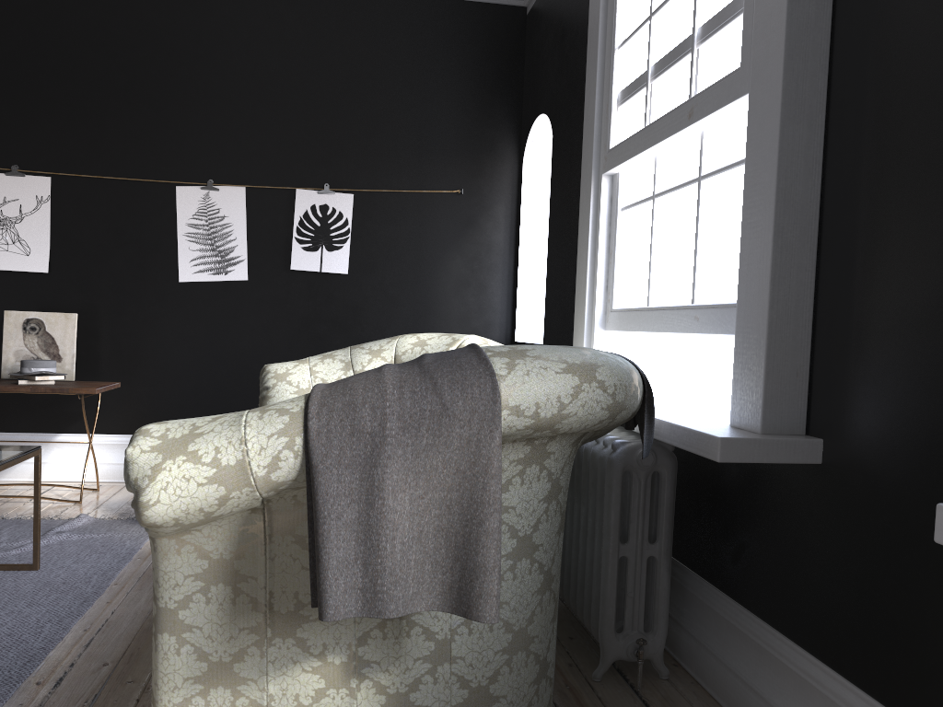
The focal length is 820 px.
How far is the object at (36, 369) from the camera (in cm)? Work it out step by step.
Opposite edges: (9, 374), (56, 370)
Actual size ≈ 29.1 cm
Size in the image = √((56 - 9)² + (374 - 370)²) = 47 px
Depth = focal length · actual size / size in the image = 820 · 29.1 / 47 = 507.7 cm
